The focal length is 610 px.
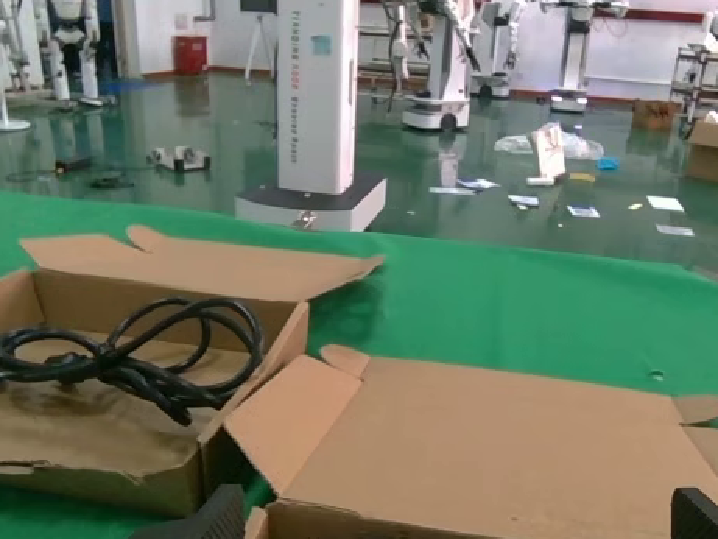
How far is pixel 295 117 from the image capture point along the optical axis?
8.470 feet

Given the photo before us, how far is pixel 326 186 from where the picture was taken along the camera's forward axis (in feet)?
8.774

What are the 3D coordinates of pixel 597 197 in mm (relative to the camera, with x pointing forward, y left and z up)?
(3707, -1497, 455)

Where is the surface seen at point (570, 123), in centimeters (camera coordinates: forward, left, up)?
(559.2, -200.9, 138.1)

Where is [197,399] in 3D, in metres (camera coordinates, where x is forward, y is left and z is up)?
(0.393, 0.100, -0.081)

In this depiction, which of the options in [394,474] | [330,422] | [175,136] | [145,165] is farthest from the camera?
[175,136]

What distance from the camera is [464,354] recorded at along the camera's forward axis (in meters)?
0.533

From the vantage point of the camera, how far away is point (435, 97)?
213.06 inches

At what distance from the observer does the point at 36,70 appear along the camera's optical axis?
5.644 metres

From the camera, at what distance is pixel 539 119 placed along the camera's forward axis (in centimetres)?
581.8

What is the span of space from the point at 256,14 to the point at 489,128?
3351mm

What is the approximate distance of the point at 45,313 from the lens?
552 mm

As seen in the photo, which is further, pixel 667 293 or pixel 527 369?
pixel 667 293

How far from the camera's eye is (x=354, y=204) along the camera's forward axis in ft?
8.433

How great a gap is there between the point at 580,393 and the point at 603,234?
9.408 ft

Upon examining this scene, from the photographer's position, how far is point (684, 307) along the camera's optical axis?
63.2 centimetres

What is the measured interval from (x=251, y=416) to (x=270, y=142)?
15.331 feet

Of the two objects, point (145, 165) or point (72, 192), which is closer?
point (72, 192)

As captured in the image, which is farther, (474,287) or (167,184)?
(167,184)

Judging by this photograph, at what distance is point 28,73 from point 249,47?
2543mm

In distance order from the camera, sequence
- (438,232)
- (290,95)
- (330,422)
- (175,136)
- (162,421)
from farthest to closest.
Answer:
(175,136) → (438,232) → (290,95) → (162,421) → (330,422)

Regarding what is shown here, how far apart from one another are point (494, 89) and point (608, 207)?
10.305 feet

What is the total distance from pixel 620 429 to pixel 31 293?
0.483 meters
